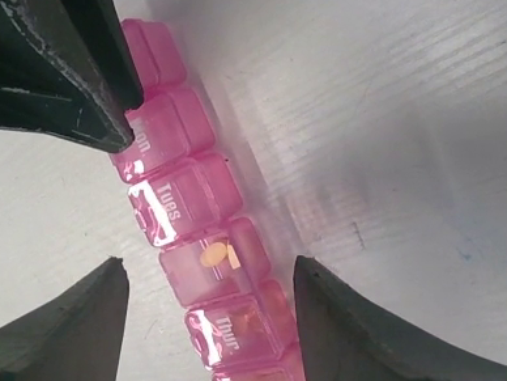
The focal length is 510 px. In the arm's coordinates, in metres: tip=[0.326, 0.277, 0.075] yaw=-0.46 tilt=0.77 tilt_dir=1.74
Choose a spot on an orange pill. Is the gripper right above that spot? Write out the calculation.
Orange pill: pixel (213, 257)
Spot straight below the gripper: (291, 214)
Gap right in the picture ≈ -0.025 m
Gap up in the picture ≈ -0.017 m
Picture right, in the arm's axes = (cos(yaw), sin(yaw)) = (cos(-0.46), sin(-0.46)) = (0.896, -0.444)
Picture up, in the arm's axes = (-sin(yaw), cos(yaw)) = (0.444, 0.896)
Move = gap right · picture right + gap up · picture up = -0.025 · (0.896, -0.444) + (-0.017) · (0.444, 0.896) = (-0.030, -0.004) m
Goal = tip + move = (0.326, 0.277) + (-0.030, -0.004) = (0.296, 0.273) m
Length of the move = √((-0.030)² + (-0.004)²) = 0.030 m
Lined up (within 0.02 m)? 0.030 ≥ 0.02, so no
